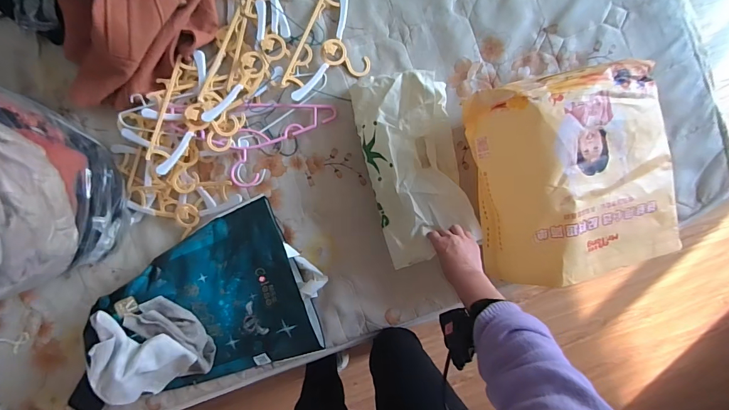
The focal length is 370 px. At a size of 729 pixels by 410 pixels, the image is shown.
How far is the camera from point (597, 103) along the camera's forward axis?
0.647 m

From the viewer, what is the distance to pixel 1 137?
573mm

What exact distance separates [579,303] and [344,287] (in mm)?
949

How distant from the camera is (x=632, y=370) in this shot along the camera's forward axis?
51.67 inches

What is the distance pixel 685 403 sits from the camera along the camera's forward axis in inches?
50.40

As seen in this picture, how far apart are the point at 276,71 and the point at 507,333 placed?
684 millimetres

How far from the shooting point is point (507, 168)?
0.692 metres

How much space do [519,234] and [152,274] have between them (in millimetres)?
764

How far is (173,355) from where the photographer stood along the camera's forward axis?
786mm

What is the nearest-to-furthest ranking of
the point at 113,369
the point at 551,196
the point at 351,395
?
1. the point at 551,196
2. the point at 113,369
3. the point at 351,395

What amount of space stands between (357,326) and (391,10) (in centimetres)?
72.3

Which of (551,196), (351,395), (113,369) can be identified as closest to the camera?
(551,196)

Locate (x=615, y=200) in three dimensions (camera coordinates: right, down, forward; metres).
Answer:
(0.459, -0.009, 0.680)

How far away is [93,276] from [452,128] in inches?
36.18

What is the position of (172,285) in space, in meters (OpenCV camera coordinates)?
(-0.418, 0.175, 0.808)

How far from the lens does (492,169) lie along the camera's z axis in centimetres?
70.8

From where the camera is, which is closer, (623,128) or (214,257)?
(623,128)

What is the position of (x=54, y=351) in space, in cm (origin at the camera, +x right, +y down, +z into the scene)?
(-75.2, 35.6, 90.3)

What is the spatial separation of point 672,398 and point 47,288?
192.9 cm

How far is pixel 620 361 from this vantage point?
132.0cm

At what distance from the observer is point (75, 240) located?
27.40 inches

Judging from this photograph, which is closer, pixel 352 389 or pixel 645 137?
pixel 645 137

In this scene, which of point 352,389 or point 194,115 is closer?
point 194,115
